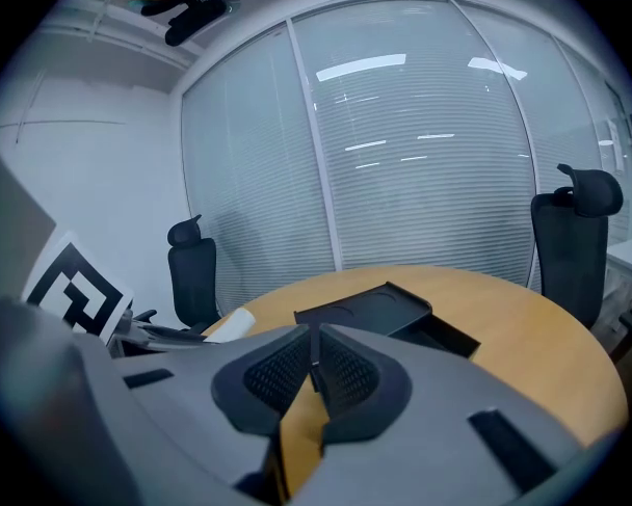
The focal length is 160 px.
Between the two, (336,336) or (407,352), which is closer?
(407,352)

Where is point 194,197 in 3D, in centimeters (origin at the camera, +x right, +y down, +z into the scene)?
(-92.8, -41.8, 98.8)

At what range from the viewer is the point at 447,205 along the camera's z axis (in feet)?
1.771

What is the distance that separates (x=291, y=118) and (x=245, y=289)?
1.077 meters

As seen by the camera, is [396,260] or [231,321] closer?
[231,321]

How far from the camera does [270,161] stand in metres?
0.728

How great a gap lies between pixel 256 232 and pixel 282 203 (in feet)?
0.802

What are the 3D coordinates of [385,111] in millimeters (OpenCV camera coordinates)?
(300, -605, 504)

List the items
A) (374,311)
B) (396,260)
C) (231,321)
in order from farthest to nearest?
1. (396,260)
2. (374,311)
3. (231,321)

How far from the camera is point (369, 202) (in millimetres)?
641

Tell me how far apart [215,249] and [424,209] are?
3.335 ft

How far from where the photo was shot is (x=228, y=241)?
3.208 ft

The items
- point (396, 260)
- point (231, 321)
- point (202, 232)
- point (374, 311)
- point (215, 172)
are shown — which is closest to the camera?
point (231, 321)

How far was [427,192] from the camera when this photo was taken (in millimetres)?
555

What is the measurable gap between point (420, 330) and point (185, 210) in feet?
5.010

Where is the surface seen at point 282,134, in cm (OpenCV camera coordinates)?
(-16.9, -59.5, 66.6)

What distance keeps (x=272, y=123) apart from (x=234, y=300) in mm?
1230

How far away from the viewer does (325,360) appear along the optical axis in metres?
0.096

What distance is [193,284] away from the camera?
787 millimetres

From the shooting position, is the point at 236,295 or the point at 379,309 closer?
the point at 379,309

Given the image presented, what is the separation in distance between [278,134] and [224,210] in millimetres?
577

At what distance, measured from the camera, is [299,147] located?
661 mm

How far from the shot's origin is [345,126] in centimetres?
57.3
